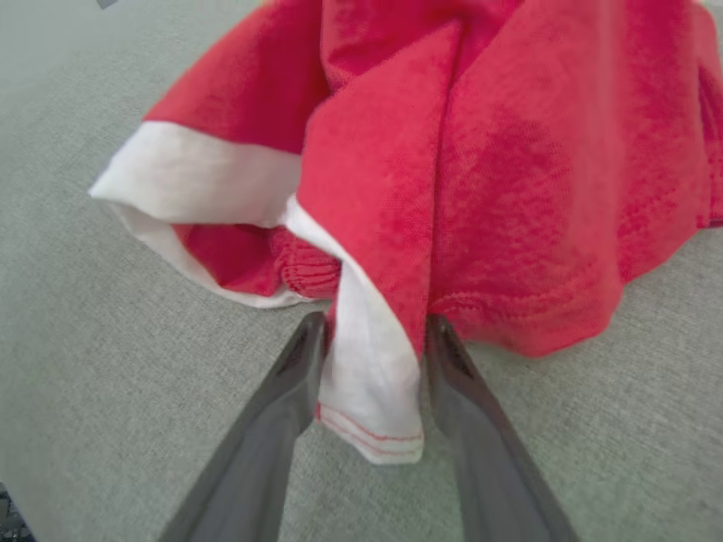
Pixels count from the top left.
### Which has the larger depth value, the point at 243,357 or the point at 98,126?
point at 98,126

### How much more distant than the point at 681,330 is the point at 138,428, in inches? Leave out the unit.
1.1

### I want to know how far the point at 595,494 is from the camera. [inches] Leave out the unit.
3.5

